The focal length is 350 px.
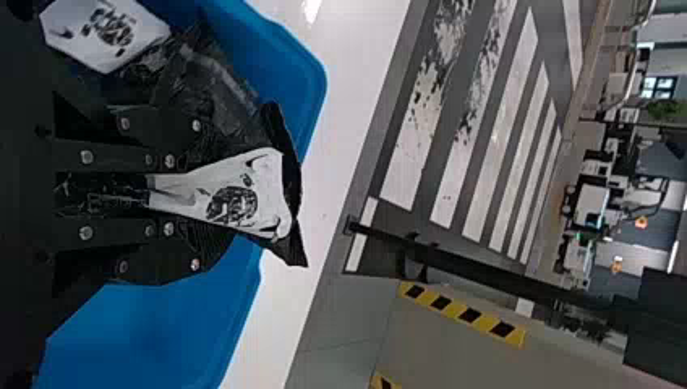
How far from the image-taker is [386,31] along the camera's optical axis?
0.52 meters

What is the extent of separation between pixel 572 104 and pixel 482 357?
5.43 metres

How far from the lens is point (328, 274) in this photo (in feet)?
5.79

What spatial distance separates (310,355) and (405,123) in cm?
135.9

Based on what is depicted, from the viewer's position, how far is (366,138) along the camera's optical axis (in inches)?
69.80

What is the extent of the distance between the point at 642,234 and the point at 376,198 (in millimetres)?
10322

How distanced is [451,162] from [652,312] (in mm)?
1654

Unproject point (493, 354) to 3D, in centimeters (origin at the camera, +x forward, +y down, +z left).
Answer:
(195.9, 90.5, -80.9)

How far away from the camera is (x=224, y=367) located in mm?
314

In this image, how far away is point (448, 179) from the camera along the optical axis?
2.67 m

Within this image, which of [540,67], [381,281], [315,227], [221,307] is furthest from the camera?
[540,67]

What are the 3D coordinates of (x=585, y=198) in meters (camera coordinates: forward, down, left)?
(6.507, 0.107, -4.411)

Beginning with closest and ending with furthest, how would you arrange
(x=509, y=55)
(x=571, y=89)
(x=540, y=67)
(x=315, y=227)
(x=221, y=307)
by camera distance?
(x=221, y=307) < (x=315, y=227) < (x=509, y=55) < (x=540, y=67) < (x=571, y=89)

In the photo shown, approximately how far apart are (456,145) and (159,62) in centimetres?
256.3

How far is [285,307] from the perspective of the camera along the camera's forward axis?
1.535ft

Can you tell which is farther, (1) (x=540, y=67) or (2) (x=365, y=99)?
(1) (x=540, y=67)

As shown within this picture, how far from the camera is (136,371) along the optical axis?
0.30m

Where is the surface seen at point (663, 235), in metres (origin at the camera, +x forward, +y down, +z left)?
(8.822, 1.088, -7.949)

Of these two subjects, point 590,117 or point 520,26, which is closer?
point 520,26

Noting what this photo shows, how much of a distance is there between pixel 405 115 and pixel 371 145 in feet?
1.13

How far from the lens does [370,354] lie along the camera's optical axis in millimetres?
2258

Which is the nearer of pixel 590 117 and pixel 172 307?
pixel 172 307

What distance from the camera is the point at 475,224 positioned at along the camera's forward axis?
3.38 meters
